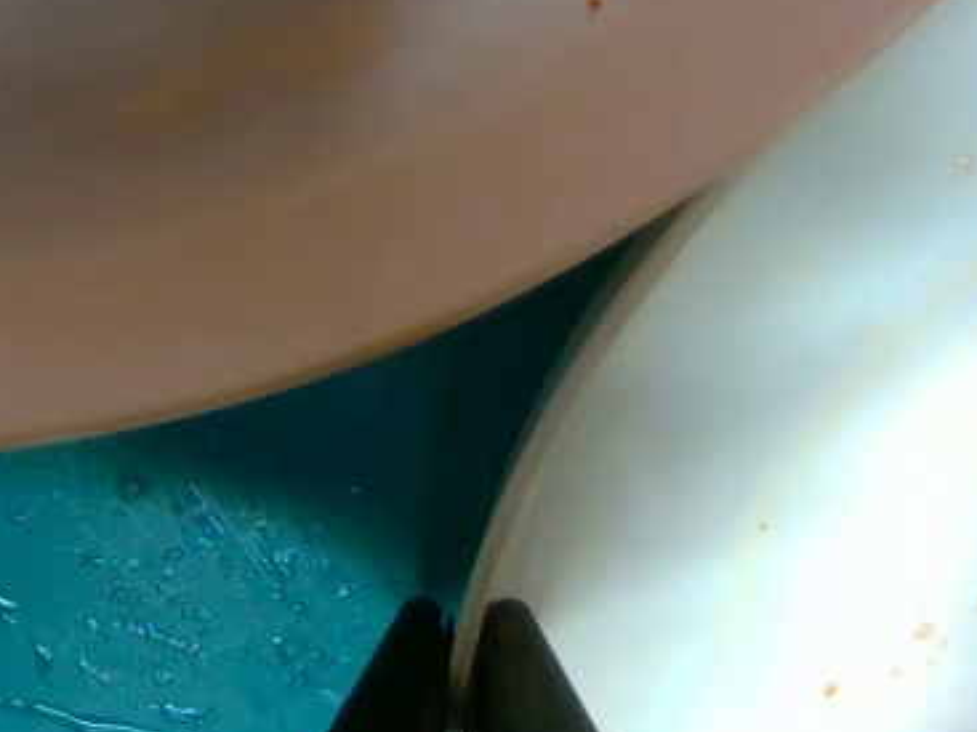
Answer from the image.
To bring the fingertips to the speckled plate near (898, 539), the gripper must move 5 cm right, 0 cm up and 1 cm forward.
